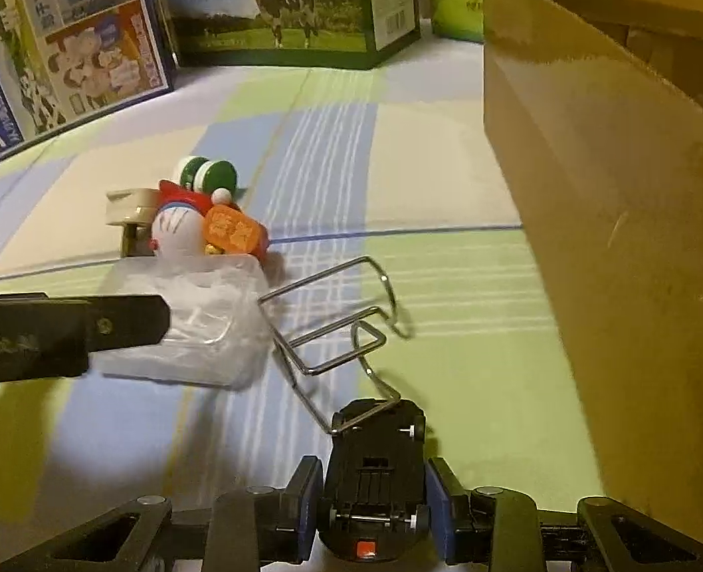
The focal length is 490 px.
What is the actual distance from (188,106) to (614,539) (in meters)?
0.500

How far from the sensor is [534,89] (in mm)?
201

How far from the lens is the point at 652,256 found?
0.112m

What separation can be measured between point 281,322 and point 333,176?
0.417 feet

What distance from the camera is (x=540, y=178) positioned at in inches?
8.48

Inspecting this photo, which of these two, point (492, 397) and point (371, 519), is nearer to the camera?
point (371, 519)

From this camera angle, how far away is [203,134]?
407 mm

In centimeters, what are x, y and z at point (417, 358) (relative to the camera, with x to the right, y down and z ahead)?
(2.8, 3.1, 21.1)

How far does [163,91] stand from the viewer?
502 millimetres

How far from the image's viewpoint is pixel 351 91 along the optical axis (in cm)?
42.7

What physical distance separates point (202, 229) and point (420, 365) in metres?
0.129

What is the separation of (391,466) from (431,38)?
52.9 cm

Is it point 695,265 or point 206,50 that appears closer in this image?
point 695,265

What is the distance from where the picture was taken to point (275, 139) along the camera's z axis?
37.6 centimetres

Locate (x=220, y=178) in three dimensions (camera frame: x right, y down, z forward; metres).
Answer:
(-0.083, -0.070, 0.306)

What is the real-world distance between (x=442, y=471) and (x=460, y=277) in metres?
0.142

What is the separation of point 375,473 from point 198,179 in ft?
0.757

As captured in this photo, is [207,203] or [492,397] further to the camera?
[207,203]

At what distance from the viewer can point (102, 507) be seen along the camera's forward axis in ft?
0.567

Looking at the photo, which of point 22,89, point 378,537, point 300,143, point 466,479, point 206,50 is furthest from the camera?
point 206,50

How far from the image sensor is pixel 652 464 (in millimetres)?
114

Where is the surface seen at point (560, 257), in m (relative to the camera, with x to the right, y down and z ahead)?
(0.088, -0.014, 0.199)

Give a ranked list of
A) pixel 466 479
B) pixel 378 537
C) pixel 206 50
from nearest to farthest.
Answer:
pixel 378 537 → pixel 466 479 → pixel 206 50
